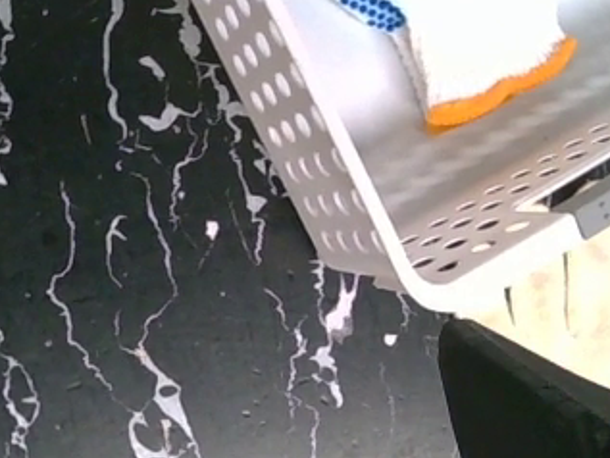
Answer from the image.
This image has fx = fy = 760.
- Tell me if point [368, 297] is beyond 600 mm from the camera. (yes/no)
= no
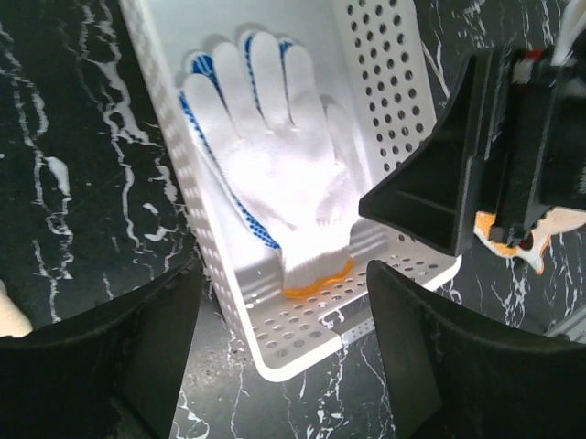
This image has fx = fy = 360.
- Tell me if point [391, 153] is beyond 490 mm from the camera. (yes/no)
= no
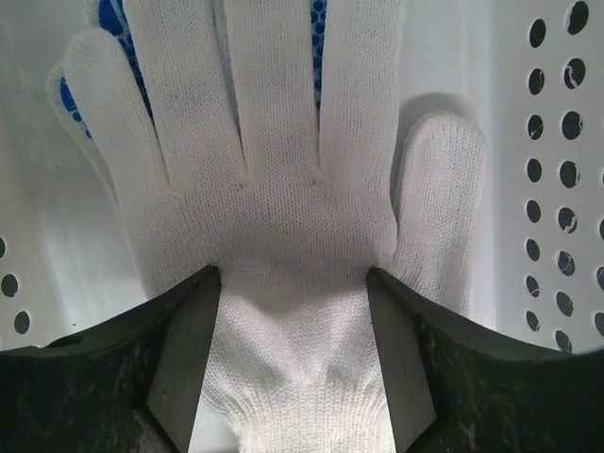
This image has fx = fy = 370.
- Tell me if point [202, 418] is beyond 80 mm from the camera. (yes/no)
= yes
